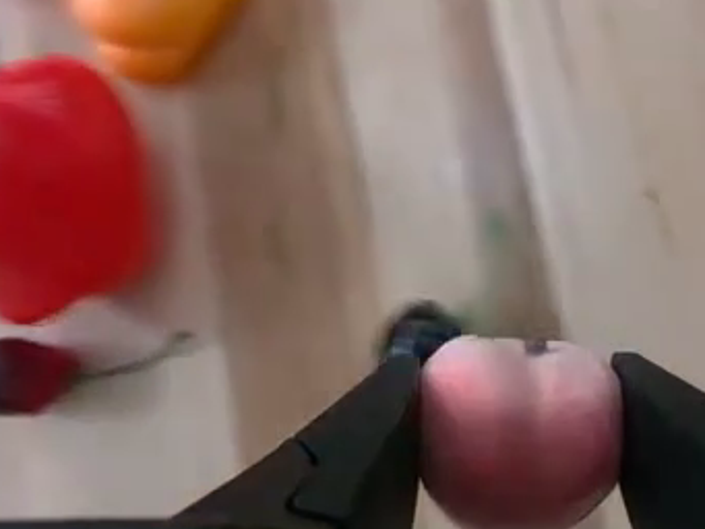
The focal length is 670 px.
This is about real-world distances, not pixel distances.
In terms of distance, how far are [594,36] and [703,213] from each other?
0.187 ft

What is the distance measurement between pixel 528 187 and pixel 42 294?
0.12m

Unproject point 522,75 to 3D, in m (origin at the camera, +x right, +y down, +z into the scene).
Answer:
(0.046, -0.051, 0.178)

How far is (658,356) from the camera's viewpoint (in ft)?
0.52

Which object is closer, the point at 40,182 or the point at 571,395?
the point at 571,395

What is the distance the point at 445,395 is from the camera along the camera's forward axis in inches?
3.59

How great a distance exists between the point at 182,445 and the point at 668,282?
130 mm

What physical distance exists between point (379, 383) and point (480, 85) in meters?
0.11

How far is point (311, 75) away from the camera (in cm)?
19.0

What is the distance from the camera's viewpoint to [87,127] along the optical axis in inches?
6.26

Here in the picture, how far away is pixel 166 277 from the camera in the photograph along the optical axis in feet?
0.61

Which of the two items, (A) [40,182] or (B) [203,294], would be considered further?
(B) [203,294]

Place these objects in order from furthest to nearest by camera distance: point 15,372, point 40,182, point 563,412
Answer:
point 15,372
point 40,182
point 563,412

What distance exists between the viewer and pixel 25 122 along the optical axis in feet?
0.50

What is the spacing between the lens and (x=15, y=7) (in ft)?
0.69

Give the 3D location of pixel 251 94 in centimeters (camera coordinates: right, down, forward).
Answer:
(-2.7, -4.7, 19.2)

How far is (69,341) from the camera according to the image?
0.620ft

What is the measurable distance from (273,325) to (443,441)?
0.312 feet

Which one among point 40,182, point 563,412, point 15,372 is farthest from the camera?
point 15,372

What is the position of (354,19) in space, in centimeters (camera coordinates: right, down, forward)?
(0.1, -6.8, 19.0)

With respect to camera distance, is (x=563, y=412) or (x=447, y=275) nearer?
(x=563, y=412)

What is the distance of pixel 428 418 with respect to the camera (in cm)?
9.2

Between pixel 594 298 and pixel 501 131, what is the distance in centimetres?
5.1
